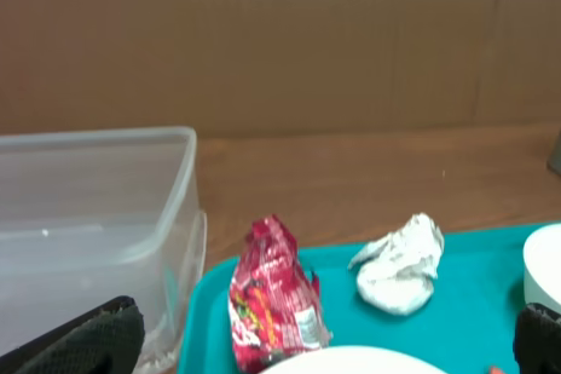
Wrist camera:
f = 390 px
Q: Not the length, the width: how wide is the red wrapper at <276, 314>? (in cm)
A: 7.0
Q: Work out how far the red wrapper at <276, 314> is from the large round white plate at <348, 370>. (in cm)
A: 6.4
